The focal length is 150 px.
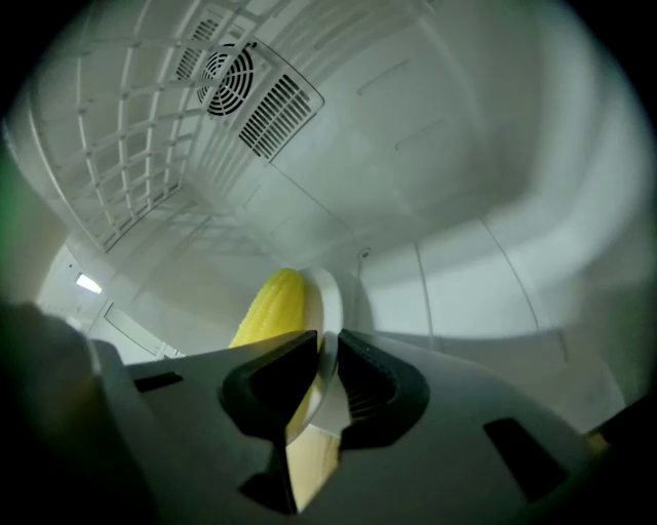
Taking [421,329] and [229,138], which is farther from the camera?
[229,138]

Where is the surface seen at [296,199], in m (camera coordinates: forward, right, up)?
(0.189, -0.042, 0.078)

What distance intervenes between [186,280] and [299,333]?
7.27 inches

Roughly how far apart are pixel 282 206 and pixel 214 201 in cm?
13.0

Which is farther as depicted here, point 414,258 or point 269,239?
point 269,239

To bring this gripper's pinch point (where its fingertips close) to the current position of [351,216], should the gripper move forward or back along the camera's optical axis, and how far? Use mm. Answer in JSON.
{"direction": "forward", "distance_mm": 80}

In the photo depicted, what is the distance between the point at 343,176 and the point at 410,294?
0.133 metres

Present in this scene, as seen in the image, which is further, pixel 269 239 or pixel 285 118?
pixel 269 239

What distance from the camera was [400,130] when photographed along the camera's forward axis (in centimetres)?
10.7

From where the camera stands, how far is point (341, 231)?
0.206 metres

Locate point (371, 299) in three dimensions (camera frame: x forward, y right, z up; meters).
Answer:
(0.132, 0.037, -0.035)

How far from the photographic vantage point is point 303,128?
12.6cm

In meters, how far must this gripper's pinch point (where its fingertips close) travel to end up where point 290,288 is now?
0.047

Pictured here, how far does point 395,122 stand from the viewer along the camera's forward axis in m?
0.103

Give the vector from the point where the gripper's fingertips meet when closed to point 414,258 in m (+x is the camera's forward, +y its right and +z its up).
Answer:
(0.021, 0.082, 0.054)

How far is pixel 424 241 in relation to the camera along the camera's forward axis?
130 millimetres

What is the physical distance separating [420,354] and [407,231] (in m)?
0.122

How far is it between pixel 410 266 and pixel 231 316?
238 millimetres

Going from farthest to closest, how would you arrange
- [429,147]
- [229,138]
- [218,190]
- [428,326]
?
[218,190] → [229,138] → [429,147] → [428,326]

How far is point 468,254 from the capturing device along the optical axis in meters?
0.094

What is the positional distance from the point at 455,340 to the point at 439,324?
0.047ft

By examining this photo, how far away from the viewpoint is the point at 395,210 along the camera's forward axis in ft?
0.535

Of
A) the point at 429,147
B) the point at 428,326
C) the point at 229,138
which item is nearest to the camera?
the point at 428,326

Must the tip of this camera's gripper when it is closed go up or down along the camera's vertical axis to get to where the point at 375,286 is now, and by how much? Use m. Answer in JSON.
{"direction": "up", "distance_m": 0.029}

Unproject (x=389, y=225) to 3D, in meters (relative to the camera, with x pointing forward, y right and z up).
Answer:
(0.174, 0.072, 0.041)

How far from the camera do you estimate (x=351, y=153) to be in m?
0.135

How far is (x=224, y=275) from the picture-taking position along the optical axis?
0.209m
